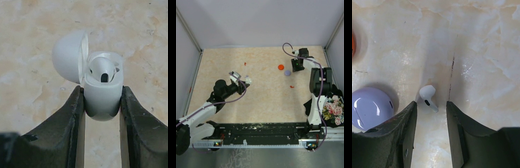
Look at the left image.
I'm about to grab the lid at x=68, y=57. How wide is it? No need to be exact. 2 centimeters
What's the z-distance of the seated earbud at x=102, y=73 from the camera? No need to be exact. 12 centimeters
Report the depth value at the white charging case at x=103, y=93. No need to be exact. 12 centimeters
